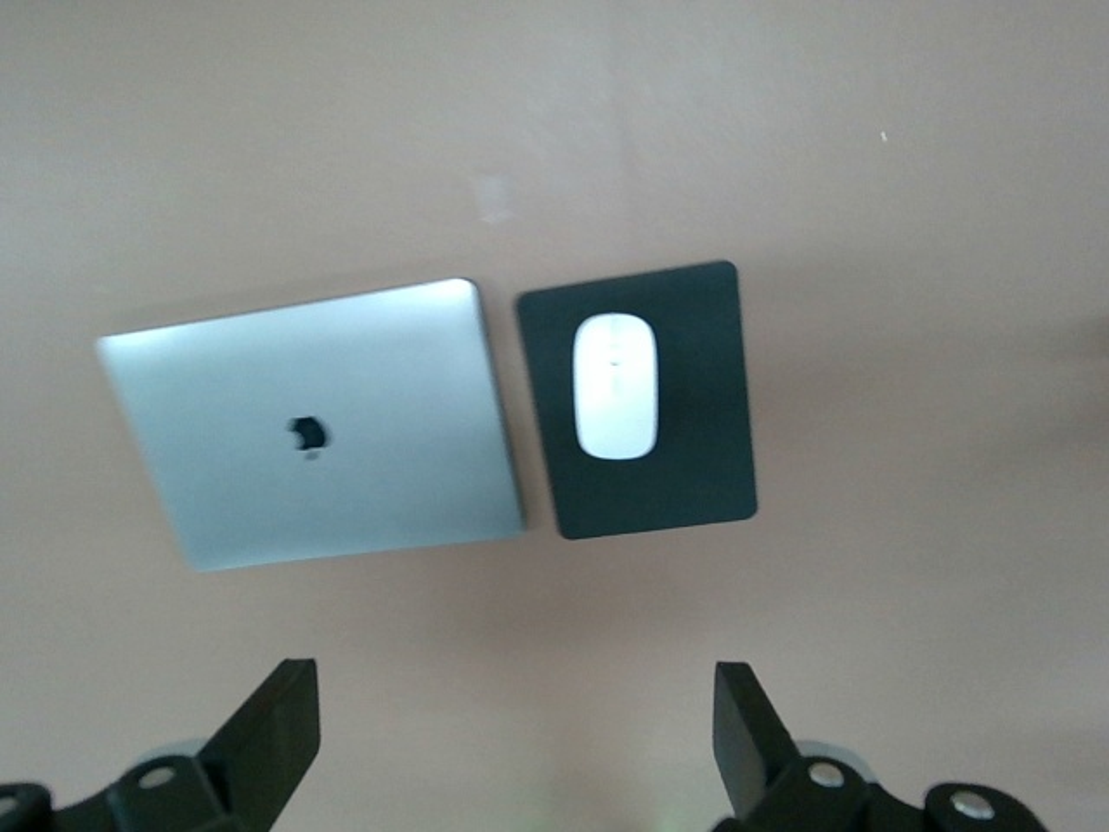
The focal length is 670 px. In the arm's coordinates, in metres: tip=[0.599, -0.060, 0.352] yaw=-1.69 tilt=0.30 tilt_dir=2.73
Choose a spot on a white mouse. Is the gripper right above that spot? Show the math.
White mouse: pixel (614, 342)
Going straight down, the gripper lands at: (586, 334)
Offset right in the image ≈ 0.020 m
Offset up in the image ≈ -0.006 m
Image right, in the arm's axes = (cos(yaw), sin(yaw)) = (cos(-1.69), sin(-1.69)) = (-0.119, -0.993)
Image up, in the arm's axes = (-sin(yaw), cos(yaw)) = (0.993, -0.119)
Move = offset right × image right + offset up × image up = 0.020 × (-0.119, -0.993) + (-0.006) × (0.993, -0.119) = (-0.008, -0.019) m
Target = tip + move = (0.599, -0.060) + (-0.008, -0.019) = (0.591, -0.079) m
Length of the move = √((-0.008)² + (-0.019)²) = 0.021 m
Lined up (within 0.02 m)? 0.021 ≥ 0.02, so no
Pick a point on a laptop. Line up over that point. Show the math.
Laptop: pixel (321, 429)
Going straight down, the gripper lands at: (586, 334)
Offset right in the image ≈ -0.210 m
Offset up in the image ≈ -0.074 m
Image right, in the arm's axes = (cos(yaw), sin(yaw)) = (cos(-1.69), sin(-1.69)) = (-0.119, -0.993)
Image up, in the arm's axes = (-sin(yaw), cos(yaw)) = (0.993, -0.119)
Move = offset right × image right + offset up × image up = -0.210 × (-0.119, -0.993) + (-0.074) × (0.993, -0.119) = (-0.048, 0.217) m
Target = tip + move = (0.599, -0.060) + (-0.048, 0.217) = (0.551, 0.157) m
Length of the move = √((-0.048)² + 0.217²) = 0.222 m
Lined up already (within 0.02 m)? 0.222 ≥ 0.02, so no
